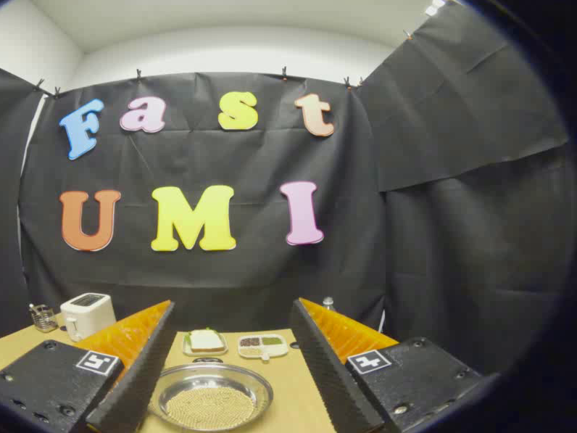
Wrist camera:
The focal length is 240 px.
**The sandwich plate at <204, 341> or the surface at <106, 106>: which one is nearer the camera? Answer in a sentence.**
That's the sandwich plate at <204, 341>.

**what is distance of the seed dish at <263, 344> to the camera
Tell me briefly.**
66.2 cm or so.

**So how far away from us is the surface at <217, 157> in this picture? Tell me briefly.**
About 100.2 cm from the camera.

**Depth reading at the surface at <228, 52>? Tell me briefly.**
139.4 cm from the camera.

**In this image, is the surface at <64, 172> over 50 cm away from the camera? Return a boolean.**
true

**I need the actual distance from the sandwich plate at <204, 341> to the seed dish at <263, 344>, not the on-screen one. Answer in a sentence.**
It comes to 19.2 cm.

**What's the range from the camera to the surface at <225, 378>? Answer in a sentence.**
The depth is 43.2 cm.

